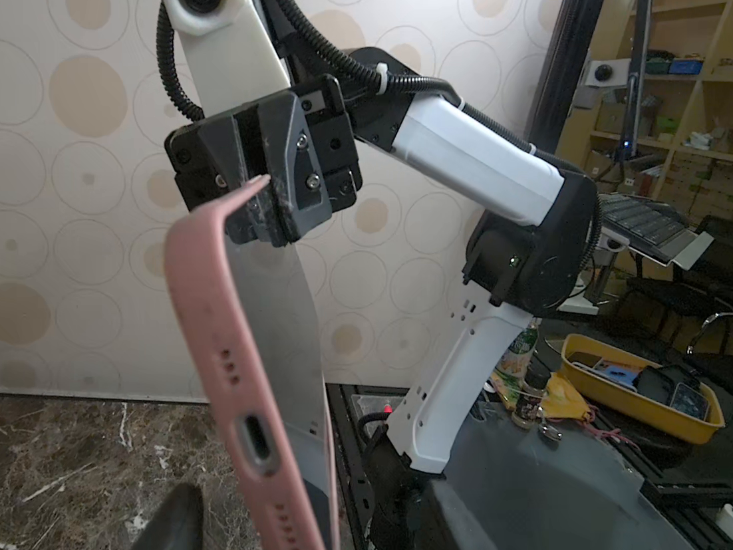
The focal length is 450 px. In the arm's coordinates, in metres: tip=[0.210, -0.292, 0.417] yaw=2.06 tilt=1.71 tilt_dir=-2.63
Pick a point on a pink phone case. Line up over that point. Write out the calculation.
Pink phone case: pixel (197, 267)
Spot straight below the gripper: below the picture
Offset right in the picture ≈ -0.024 m
Offset up in the picture ≈ -0.007 m, after correcting for the viewing angle (in raw pixels, the point is above the landing spot)
Picture right, in the arm's axes = (cos(yaw), sin(yaw)) = (cos(2.06), sin(2.06)) = (-0.470, 0.883)
Picture up, in the arm's axes = (-sin(yaw), cos(yaw)) = (-0.883, -0.470)
Move = offset right × picture right + offset up × picture up = -0.024 × (-0.470, 0.883) + (-0.007) × (-0.883, -0.470) = (0.017, -0.018) m
New position = tip + move = (0.210, -0.292) + (0.017, -0.018) = (0.227, -0.310) m
Distance to move = √(0.017² + (-0.018)²) = 0.025 m
Already lined up (within 0.02 m)? 0.025 ≥ 0.02, so no
